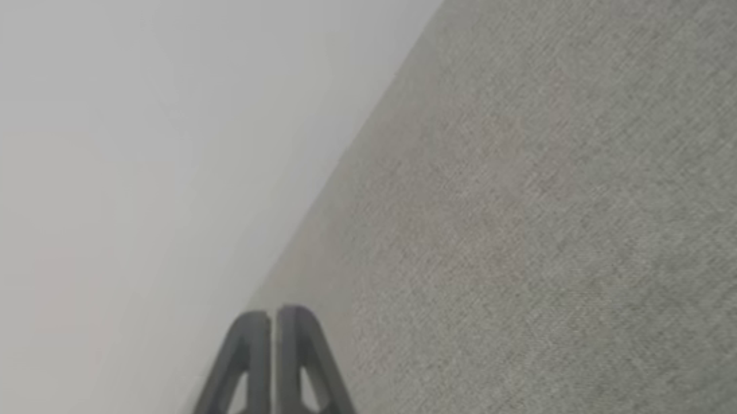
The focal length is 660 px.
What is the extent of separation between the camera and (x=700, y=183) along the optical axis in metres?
0.185

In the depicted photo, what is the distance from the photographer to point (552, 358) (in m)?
0.203

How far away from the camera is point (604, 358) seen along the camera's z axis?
189 millimetres

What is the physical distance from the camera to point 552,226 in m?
0.223

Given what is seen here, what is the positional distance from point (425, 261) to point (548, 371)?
84 mm

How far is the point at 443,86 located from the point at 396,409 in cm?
15.1

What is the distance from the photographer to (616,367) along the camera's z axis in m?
0.185

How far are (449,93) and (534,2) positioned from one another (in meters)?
0.054

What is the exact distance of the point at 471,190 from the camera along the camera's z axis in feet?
0.875

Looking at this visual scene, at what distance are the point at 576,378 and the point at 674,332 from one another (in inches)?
1.21

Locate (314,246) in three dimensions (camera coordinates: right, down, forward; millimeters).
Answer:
(-32, 24, 387)

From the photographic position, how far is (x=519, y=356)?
214mm

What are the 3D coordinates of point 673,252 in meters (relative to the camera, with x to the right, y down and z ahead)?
(0.077, 0.012, 0.184)

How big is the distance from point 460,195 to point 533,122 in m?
0.040

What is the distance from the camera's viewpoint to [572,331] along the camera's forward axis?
20.1 centimetres

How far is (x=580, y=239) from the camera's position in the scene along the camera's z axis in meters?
0.210

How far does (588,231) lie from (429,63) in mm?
164

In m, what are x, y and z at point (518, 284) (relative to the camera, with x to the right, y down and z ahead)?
(0.048, 0.025, 0.226)
